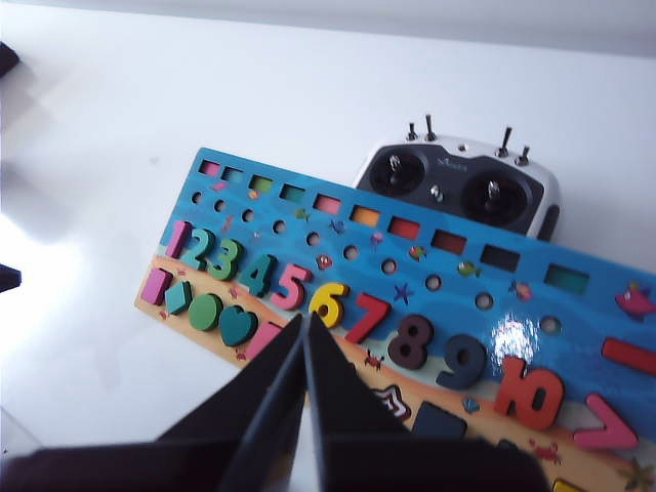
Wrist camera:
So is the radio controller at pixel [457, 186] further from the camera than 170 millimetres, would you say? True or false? True
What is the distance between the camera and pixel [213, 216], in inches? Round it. Roughly 18 inches from the viewpoint.
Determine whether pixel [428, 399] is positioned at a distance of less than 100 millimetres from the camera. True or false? False
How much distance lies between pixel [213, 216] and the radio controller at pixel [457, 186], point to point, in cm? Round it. approx 24 centimetres
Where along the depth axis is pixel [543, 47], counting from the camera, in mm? Around 533 millimetres.
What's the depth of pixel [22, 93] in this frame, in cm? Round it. 83 centimetres or so.
